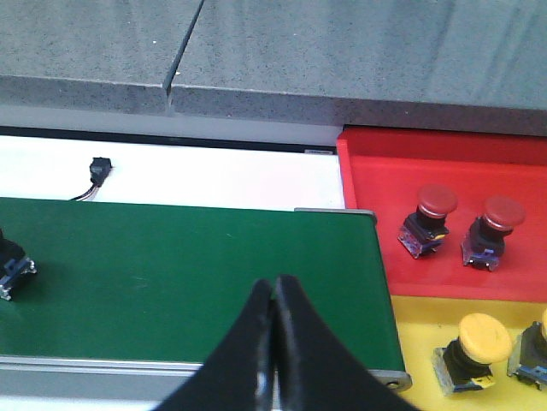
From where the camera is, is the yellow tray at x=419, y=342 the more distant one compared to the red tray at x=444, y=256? No
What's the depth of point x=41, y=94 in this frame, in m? 0.512 metres
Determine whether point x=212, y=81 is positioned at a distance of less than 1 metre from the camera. Yes
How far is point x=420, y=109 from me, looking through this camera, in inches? 20.0 inches
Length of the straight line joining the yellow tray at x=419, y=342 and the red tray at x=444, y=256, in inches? 4.3 inches
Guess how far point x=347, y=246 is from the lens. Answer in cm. 37.5 centimetres
